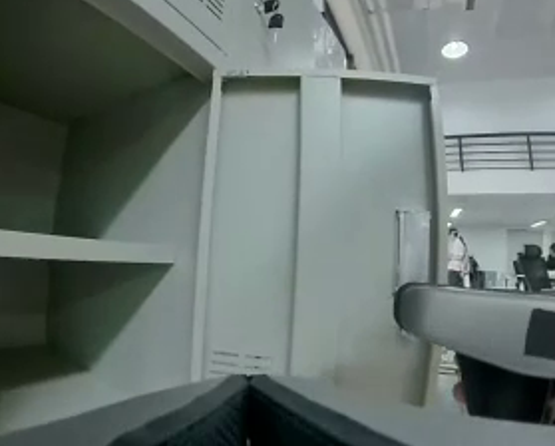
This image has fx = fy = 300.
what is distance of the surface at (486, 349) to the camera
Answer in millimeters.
Maybe 109 millimeters.

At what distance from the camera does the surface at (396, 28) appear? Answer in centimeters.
It's roughly 483.2 centimeters from the lens.

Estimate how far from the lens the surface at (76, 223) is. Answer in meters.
0.454 meters from the camera.

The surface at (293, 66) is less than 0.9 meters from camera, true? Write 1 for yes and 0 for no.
1

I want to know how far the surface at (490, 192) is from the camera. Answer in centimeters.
Around 538.0 centimeters.

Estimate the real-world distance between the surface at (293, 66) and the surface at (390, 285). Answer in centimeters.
44.3 centimeters or so.

